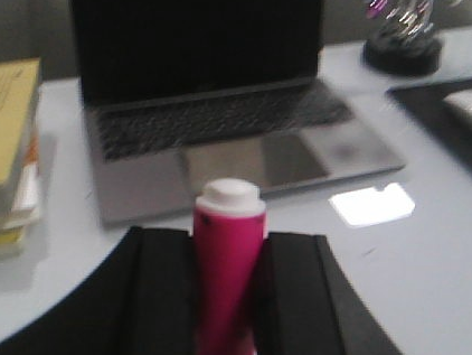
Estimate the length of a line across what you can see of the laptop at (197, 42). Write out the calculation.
Physical size: about 29.4 cm
Opposite edges: (80, 66), (320, 18)
Size in the image = sqrt((320 - 80)^2 + (66 - 18)^2) = 245 px
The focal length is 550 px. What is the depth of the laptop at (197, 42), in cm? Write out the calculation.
Distance from the camera = focal length * physical size / size in the image = 550 * 29.4 / 245 = 66.0 cm
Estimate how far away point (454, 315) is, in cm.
40.1
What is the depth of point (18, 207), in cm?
43.7
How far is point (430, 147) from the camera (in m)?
0.589
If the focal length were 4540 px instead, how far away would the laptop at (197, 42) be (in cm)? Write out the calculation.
Distance from the camera = focal length * physical size / size in the image = 4540 * 29.4 / 245 = 544.8 cm
